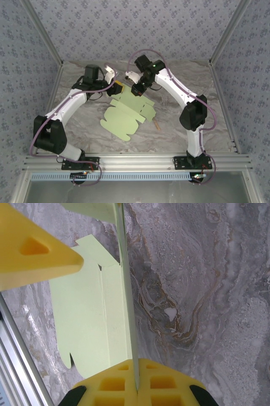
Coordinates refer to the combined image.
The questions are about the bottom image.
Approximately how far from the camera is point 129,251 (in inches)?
11.08

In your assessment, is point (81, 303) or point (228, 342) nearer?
point (228, 342)

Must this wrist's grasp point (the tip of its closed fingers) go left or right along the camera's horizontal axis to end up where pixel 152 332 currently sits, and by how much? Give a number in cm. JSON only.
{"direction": "right", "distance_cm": 2.6}

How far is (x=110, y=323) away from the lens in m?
0.27

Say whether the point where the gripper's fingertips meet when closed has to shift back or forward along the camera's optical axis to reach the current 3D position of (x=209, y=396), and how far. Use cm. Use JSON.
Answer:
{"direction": "back", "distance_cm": 3.8}

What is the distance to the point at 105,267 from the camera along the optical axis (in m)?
0.27

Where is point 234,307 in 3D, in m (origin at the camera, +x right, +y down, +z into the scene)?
(0.145, 0.004, 0.241)

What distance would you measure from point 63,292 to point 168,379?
28.1 cm

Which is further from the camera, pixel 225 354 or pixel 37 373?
pixel 37 373

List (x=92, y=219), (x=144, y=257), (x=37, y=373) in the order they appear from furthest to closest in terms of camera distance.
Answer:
(x=37, y=373), (x=92, y=219), (x=144, y=257)

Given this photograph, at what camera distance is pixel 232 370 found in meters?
0.24

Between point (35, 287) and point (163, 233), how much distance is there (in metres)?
0.27

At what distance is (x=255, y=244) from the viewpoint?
233mm

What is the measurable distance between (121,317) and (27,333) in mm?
224

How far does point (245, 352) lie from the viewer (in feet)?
0.78

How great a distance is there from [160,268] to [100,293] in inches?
4.19

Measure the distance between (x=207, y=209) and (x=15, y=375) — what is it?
486 millimetres

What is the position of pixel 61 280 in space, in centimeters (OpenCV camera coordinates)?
(-13.9, -4.6, 30.7)

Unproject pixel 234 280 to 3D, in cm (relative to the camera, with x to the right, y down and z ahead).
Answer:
(14.6, -3.5, 24.0)

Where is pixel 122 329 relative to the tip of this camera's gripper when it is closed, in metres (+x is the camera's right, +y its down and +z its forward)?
(-0.022, 0.004, 0.165)

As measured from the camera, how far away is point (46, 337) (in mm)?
329

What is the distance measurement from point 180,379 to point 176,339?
20.2 cm

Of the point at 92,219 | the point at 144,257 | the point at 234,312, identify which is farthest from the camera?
the point at 92,219

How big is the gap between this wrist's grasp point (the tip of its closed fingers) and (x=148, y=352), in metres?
0.19

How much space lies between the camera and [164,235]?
266 mm

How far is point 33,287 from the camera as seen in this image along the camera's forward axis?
1.102ft

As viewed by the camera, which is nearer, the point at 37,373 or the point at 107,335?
the point at 107,335
